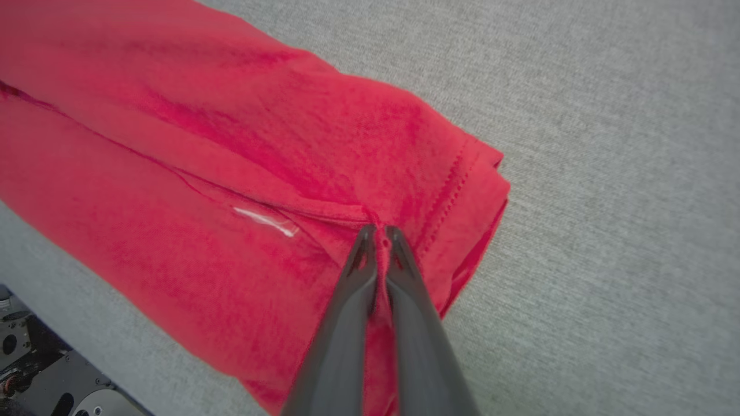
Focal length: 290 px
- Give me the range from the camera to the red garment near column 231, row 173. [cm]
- 12.3 centimeters.
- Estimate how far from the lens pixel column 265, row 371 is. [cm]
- 11.2 centimeters.
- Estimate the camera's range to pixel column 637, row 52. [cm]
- 12.7 centimeters.
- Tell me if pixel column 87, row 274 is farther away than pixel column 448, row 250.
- Yes.
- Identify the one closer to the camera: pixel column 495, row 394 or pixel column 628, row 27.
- Pixel column 495, row 394.
